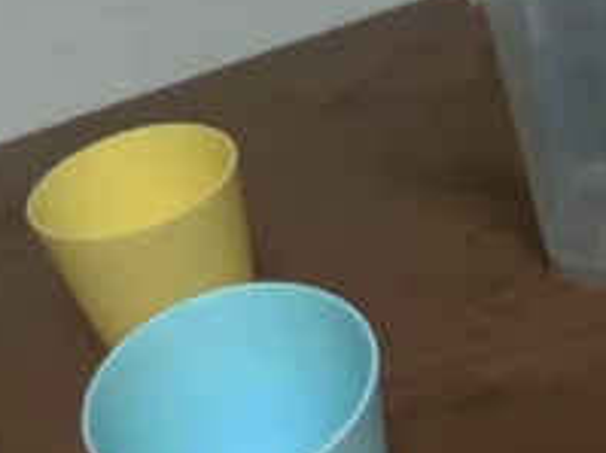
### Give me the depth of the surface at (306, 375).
304 millimeters

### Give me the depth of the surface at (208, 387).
304 millimeters

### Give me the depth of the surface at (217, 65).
666 millimeters

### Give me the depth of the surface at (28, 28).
618 millimeters

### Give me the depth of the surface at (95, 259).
342 millimeters

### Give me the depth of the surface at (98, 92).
651 millimeters

